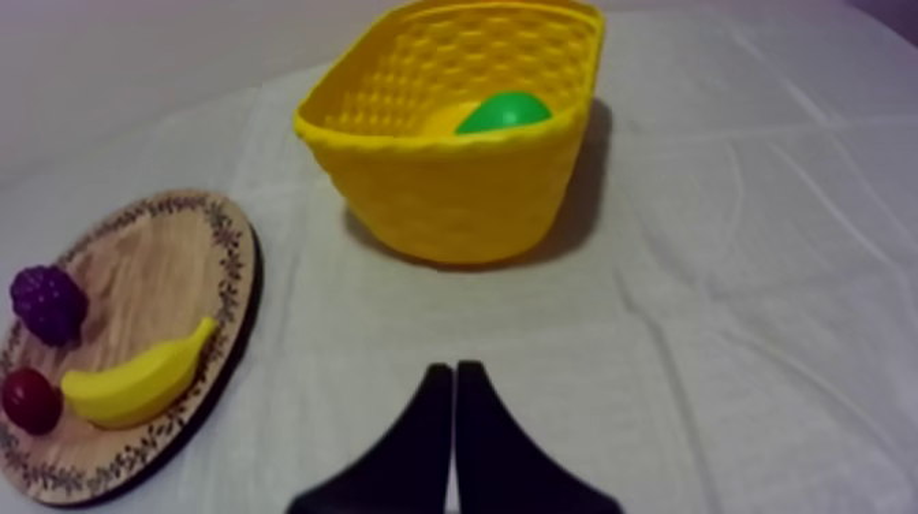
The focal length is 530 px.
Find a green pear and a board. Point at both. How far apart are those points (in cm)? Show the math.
Green pear: pixel (503, 111), depth ≈ 35.8 cm
Board: pixel (150, 274), depth ≈ 37.8 cm
Gap across the image ≈ 30.8 cm
Depth gap = 37.8 - 35.8 = 2.0 cm
Total distance = √(gap across the image² + depth gap²) = √(30.8² + 2.0²) = 30.9 cm
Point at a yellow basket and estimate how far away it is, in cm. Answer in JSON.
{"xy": [451, 192], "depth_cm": 28.2}
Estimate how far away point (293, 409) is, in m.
0.28
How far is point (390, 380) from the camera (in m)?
0.29
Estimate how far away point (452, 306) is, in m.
0.32
